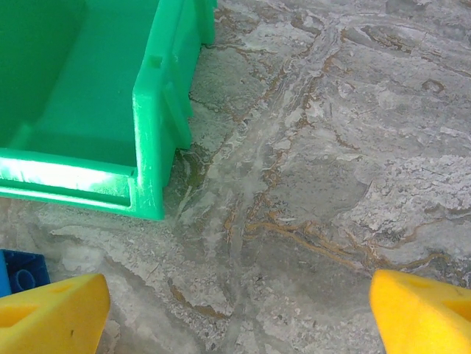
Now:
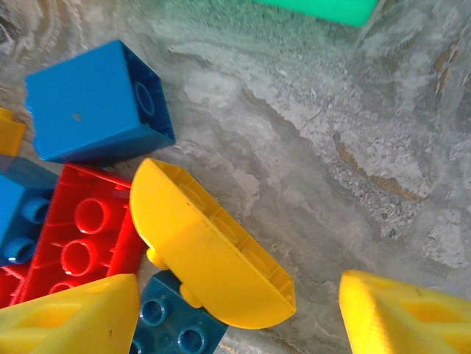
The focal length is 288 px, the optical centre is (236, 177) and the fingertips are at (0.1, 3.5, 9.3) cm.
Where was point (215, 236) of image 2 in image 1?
out of view
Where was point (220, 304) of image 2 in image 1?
out of view
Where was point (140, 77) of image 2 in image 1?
[22, 264]
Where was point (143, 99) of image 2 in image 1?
[24, 280]
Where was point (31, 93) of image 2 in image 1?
out of view
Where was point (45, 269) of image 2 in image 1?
out of view
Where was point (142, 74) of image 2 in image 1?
[25, 261]
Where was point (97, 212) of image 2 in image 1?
out of view
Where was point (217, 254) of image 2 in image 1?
out of view
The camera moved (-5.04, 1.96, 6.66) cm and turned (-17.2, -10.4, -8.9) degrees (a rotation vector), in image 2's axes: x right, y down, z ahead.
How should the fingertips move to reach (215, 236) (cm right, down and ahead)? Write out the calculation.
Same point in image 1: out of view, so can't triangulate
Depth ~ 8.7 cm
Right of the camera = (x - centre x) * depth / focal length = (215 - 236) * 8.7 / 288 = -0.6 cm
Down from the camera = (y - centre y) * depth / focal length = (236 - 177) * 8.7 / 288 = 1.8 cm
From the fingertips = (right, down, depth) - fingertips = (-0.6, 1.8, 8.7) - (0.1, 3.5, 9.3) = (-0.7, -1.7, -0.6) cm
Between the fingers? no
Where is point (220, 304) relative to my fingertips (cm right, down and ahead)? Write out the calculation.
Same point in image 1: out of view, so can't triangulate
Depth ~ 8.9 cm
Right of the camera = (x - centre x) * depth / focal length = (220 - 236) * 8.9 / 288 = -0.5 cm
Down from the camera = (y - centre y) * depth / focal length = (304 - 177) * 8.9 / 288 = 3.9 cm
From the fingertips = (right, down, depth) - fingertips = (-0.5, 3.9, 8.9) - (0.1, 3.5, 9.3) = (-0.6, 0.4, -0.4) cm
Between the fingers? yes
